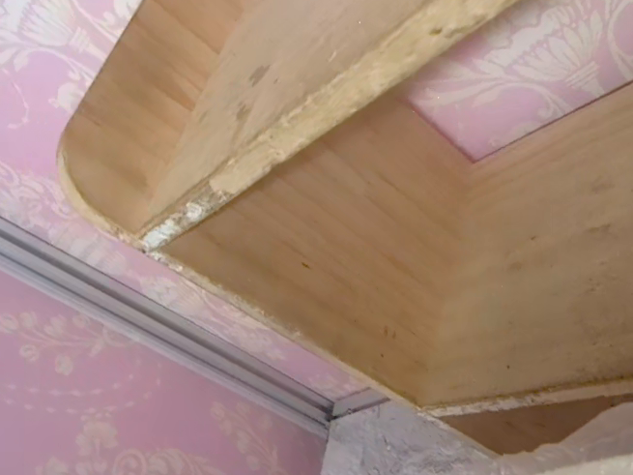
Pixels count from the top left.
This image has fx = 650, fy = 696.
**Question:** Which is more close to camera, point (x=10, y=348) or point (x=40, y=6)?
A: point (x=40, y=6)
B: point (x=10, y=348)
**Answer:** A

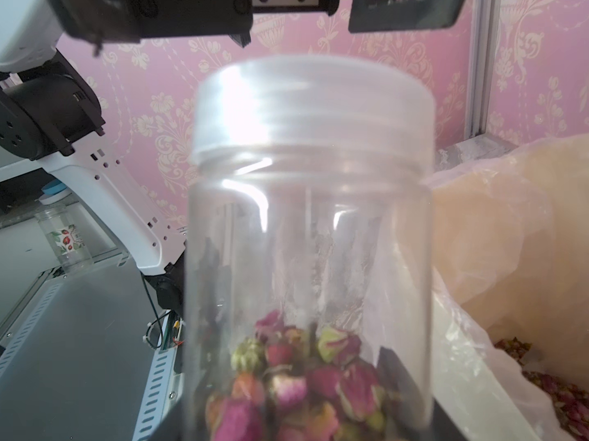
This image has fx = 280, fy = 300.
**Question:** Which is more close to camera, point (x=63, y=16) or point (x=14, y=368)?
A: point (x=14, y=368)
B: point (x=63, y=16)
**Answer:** B

